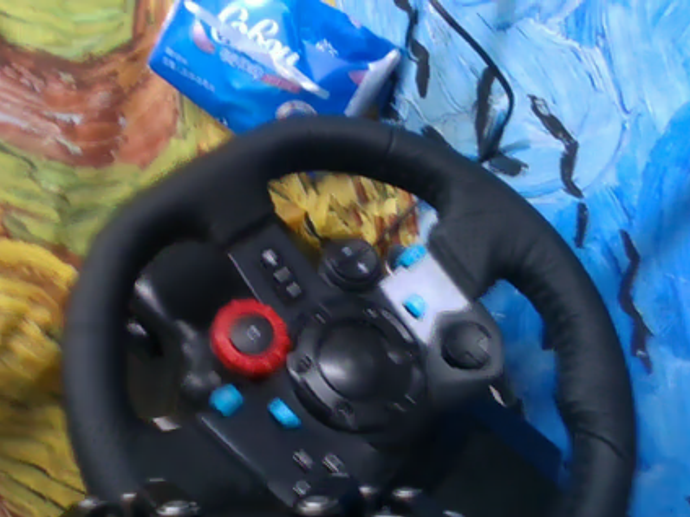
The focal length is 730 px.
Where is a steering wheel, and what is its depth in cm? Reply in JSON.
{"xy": [378, 355], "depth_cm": 36.3}
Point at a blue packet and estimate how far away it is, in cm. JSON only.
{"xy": [270, 59], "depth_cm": 46.2}
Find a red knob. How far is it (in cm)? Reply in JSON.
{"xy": [248, 327], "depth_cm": 34.8}
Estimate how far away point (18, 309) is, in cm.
60.8
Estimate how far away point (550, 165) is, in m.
0.470
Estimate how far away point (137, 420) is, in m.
0.314
